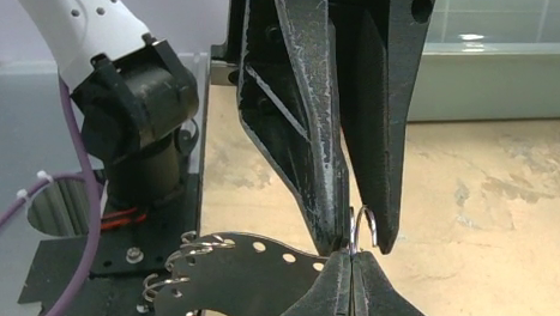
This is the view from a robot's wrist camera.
Distance to the spot at (222, 172) exceeds distance to the spot at (455, 236) by how much (cm)? 9 cm.
Distance to the spot at (16, 119) exceeds distance to the spot at (456, 4) by how much (cm)? 12 cm.
Distance to the spot at (250, 175) exceeds distance to the spot at (291, 18) by how much (cm)? 39 cm.
Could you work out the distance between the spot at (222, 172) and the spot at (250, 175) (cm)? 3 cm.
Depth estimate for the spot at (163, 140), please. [cm] 47 cm.
